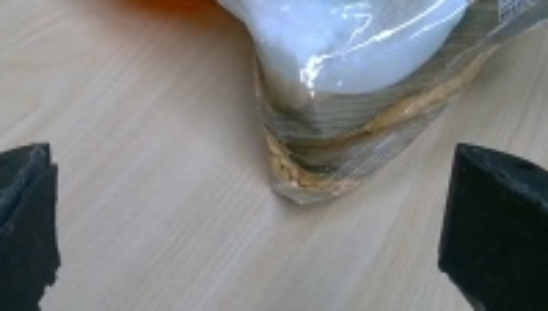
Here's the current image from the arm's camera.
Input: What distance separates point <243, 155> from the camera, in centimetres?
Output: about 20.6cm
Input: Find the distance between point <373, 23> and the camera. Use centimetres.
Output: about 20.3cm
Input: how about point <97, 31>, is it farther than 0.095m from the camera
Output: yes
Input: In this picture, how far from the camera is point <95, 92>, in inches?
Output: about 8.4in
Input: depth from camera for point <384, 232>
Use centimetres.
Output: about 19.5cm
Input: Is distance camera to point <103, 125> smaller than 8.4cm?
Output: no
